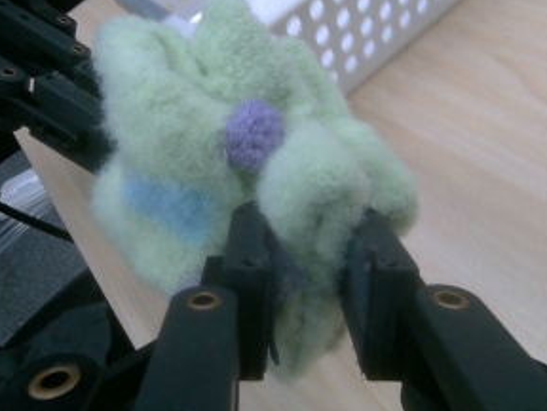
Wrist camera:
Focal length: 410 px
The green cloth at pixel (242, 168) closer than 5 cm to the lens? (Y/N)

N

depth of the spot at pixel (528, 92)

21.5 cm from the camera.

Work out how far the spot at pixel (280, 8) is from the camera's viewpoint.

Somewhere near 18.7 cm.

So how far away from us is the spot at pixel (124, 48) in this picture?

9.1 cm from the camera.

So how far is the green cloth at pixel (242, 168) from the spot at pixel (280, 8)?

Straight line: 12.7 cm.

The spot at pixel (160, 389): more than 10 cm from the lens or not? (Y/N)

N

